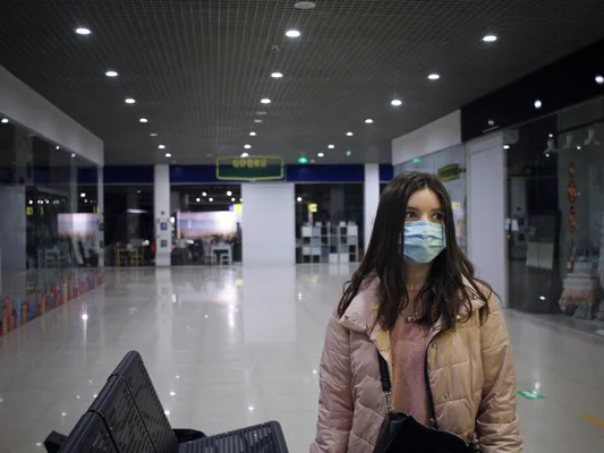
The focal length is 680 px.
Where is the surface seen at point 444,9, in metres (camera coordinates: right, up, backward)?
(1.45, 2.20, -6.91)

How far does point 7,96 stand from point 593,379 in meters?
8.13

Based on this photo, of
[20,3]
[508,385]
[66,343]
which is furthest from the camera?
[66,343]

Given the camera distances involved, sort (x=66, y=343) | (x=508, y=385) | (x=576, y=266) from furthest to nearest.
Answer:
1. (x=576, y=266)
2. (x=66, y=343)
3. (x=508, y=385)

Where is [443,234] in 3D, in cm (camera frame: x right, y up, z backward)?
(41, -2, -195)

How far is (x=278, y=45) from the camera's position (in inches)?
325

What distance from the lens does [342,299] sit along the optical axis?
6.93ft

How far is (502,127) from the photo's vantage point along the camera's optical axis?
10834 millimetres

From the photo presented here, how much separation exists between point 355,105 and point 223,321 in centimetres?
495

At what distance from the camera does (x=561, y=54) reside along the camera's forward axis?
28.8 feet

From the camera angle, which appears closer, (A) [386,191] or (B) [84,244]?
(A) [386,191]

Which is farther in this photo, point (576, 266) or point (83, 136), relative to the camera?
point (83, 136)

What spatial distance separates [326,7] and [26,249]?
243 inches

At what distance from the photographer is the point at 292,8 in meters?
6.89

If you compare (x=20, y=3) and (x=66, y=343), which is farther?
(x=66, y=343)

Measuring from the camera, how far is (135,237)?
25336 mm

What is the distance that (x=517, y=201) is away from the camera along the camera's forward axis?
10.9m

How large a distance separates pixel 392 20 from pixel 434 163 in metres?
7.32

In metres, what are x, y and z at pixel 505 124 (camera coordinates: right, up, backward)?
(3.21, 1.61, -10.69)

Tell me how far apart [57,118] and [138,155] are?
333 inches

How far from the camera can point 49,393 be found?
567 centimetres

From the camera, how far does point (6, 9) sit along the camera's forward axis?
270 inches

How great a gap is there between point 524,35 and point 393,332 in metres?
6.89
